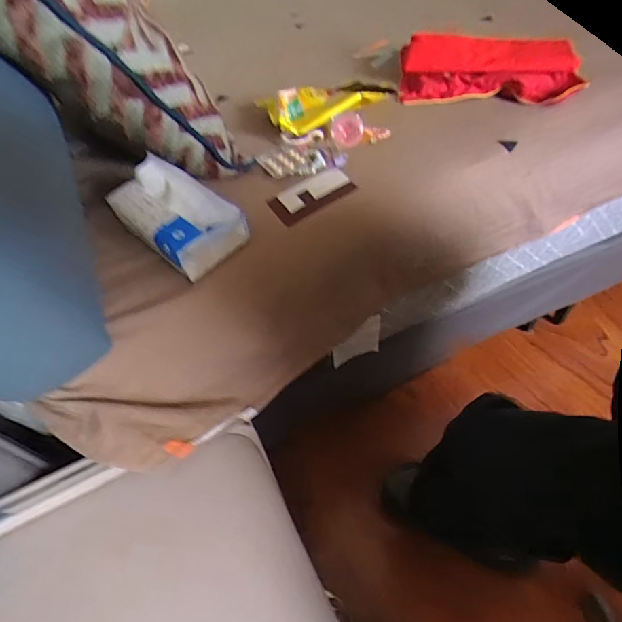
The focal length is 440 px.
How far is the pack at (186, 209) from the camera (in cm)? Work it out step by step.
Opposite edges: (134, 168), (235, 251)
Actual span ≈ 15.0 cm
Span in the image = √((235 - 134)² + (251 - 168)²) = 131 px
Distance = focal length · actual span / span in the image = 440 · 15.0 / 131 = 50.4 cm
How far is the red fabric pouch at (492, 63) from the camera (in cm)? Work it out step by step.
Opposite edges: (400, 67), (579, 70)
Actual span ≈ 29.1 cm
Span in the image = √((579 - 400)² + (70 - 67)²) = 179 px
Distance = focal length · actual span / span in the image = 440 · 29.1 / 179 = 71.5 cm
